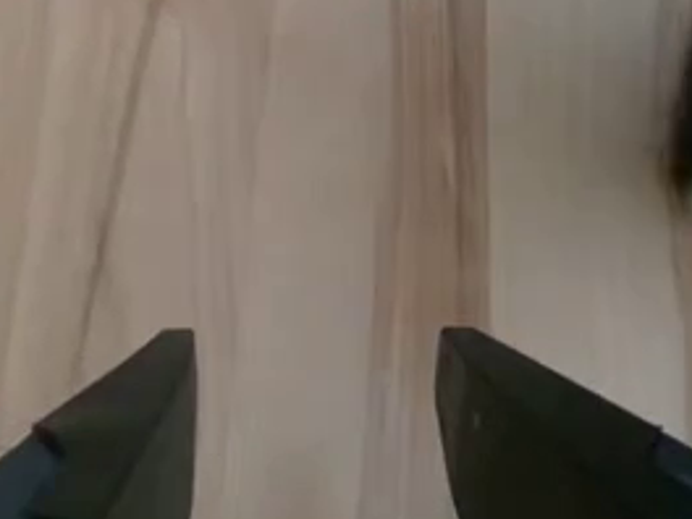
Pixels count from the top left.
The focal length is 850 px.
Distance of the point at (593, 127) from camera < 50 cm? (yes/no) Answer: yes
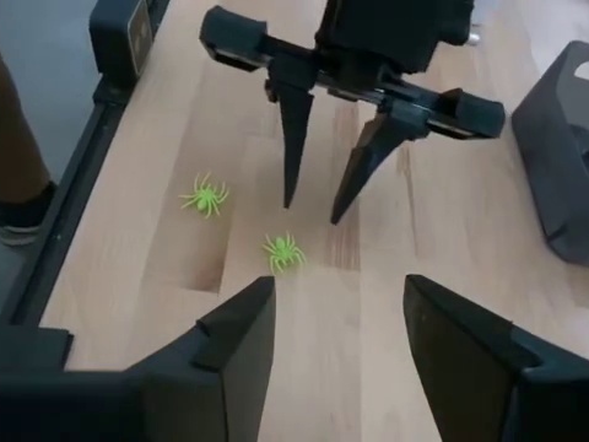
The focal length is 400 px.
Distance of the point at (503, 217) from camera < 19 cm? (yes/no) Answer: no
